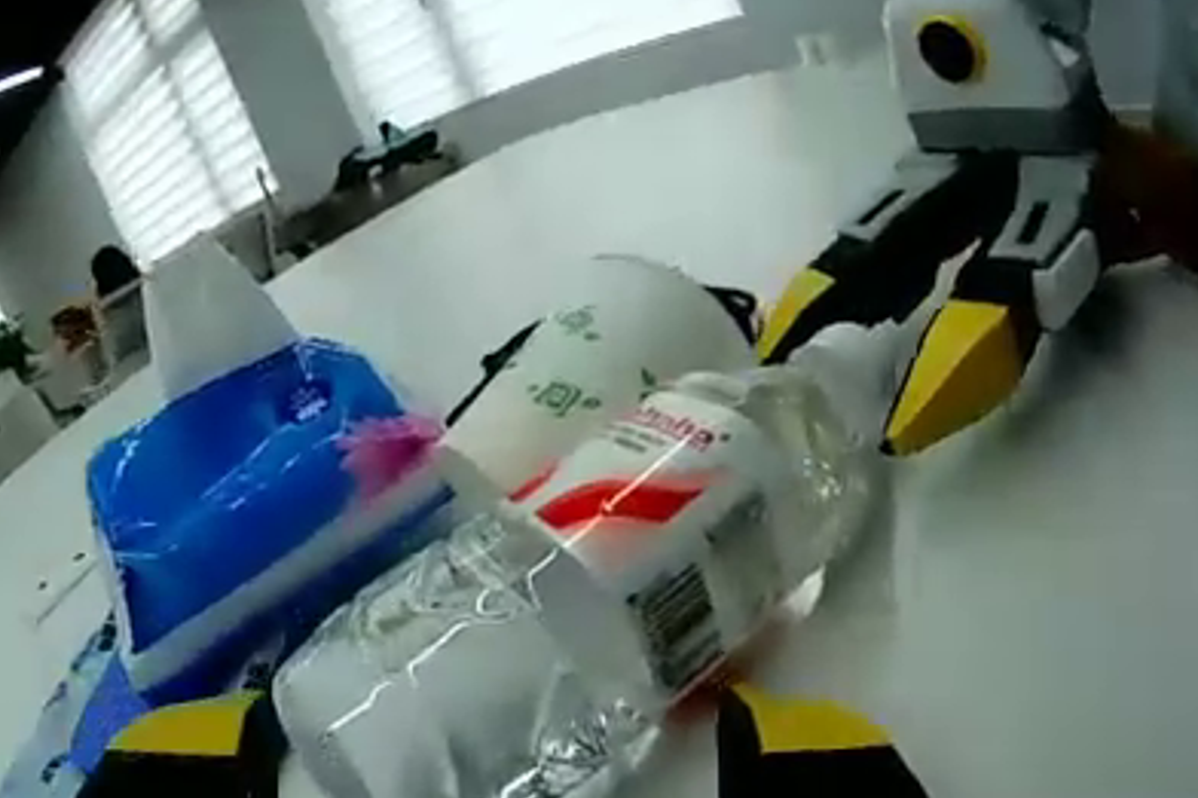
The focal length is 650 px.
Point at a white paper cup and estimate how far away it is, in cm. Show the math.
Pixel: (637, 325)
Opposite edges: (451, 429), (707, 292)
Size in the image = sqrt((707 - 451)^2 + (429 - 292)^2) = 290 px
Actual size: about 8.6 cm
Distance from the camera = focal length * actual size / size in the image = 650 * 8.6 / 290 = 19.3 cm
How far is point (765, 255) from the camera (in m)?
0.356
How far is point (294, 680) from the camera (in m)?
0.119
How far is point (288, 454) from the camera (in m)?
0.192
